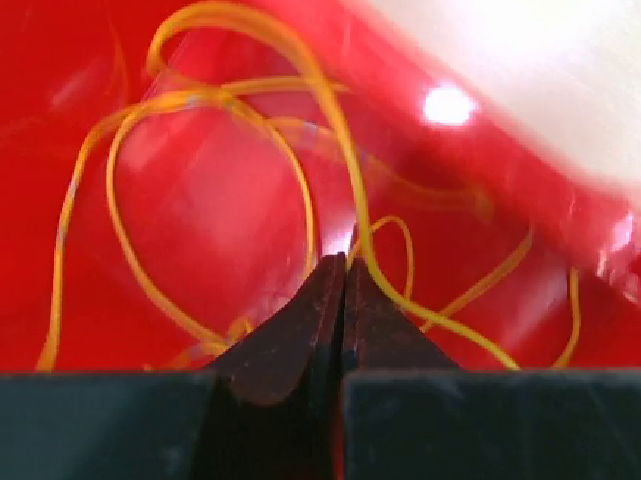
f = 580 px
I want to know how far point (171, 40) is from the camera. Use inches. Around 6.4 in.
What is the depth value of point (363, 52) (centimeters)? Around 9.6 cm.
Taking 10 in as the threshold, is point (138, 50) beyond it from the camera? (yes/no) No.
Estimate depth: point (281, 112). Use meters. Around 0.163 m.
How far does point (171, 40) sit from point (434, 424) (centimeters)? Around 15.4 cm.
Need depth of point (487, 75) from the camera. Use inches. Around 5.9 in.
